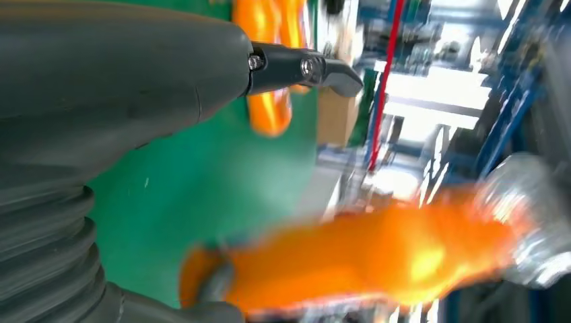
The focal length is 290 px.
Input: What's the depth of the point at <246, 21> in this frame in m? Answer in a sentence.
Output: I'd say 0.441 metres.
